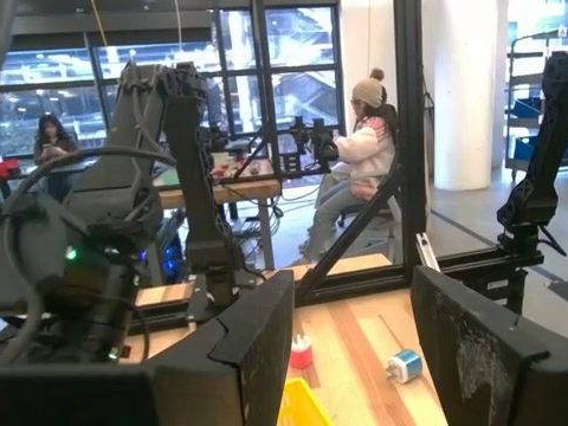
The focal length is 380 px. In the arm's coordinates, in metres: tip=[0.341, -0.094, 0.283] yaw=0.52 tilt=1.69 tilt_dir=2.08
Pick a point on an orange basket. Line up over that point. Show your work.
Orange basket: pixel (297, 395)
Going straight down, the gripper lands: below the picture
Gap right in the picture ≈ -0.057 m
Gap up in the picture ≈ 0.259 m
Picture right, in the arm's axes = (cos(yaw), sin(yaw)) = (cos(0.52), sin(0.52)) = (0.868, 0.497)
Picture up, in the arm's axes = (-sin(yaw), cos(yaw)) = (-0.497, 0.868)
Move = gap right × picture right + gap up × picture up = -0.057 × (0.868, 0.497) + 0.259 × (-0.497, 0.868) = (-0.178, 0.196) m
Target = tip + move = (0.341, -0.094) + (-0.178, 0.196) = (0.163, 0.102) m
Distance to move = √((-0.178)² + 0.196²) = 0.265 m
Lined up before moving (within 0.02 m)? 0.265 ≥ 0.02, so no
